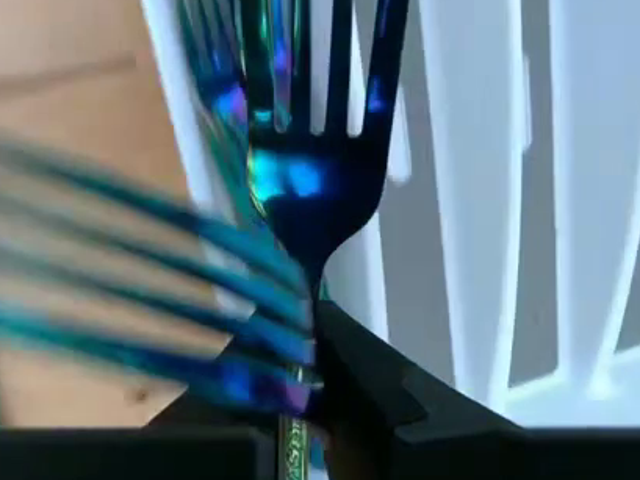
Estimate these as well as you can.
Farther one, point (636, 58) or point (53, 119)? Point (636, 58).
Where along the depth axis is point (499, 279), counting from the camera? Roughly 10.2 inches.
I'm trying to figure out if point (24, 32) or point (453, 50) is closer to the camera. Which? Point (24, 32).
Give me the depth of point (495, 52). Roughly 8.9 inches.
Estimate the camera's range to point (467, 246). Roughly 9.7 inches.
Distance between point (24, 32) and point (453, 50) please Roughly 6.6 inches.
